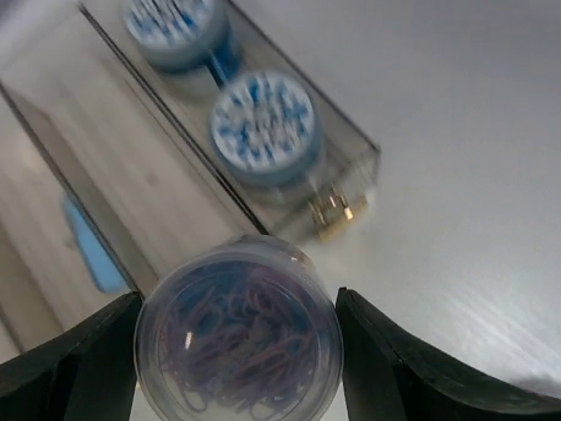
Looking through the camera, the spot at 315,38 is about 378 millimetres away.
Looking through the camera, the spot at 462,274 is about 312 millimetres away.
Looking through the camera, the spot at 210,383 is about 130 millimetres away.
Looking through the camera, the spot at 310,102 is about 282 millimetres away.
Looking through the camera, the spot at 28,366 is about 84 millimetres away.
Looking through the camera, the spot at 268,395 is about 131 millimetres away.
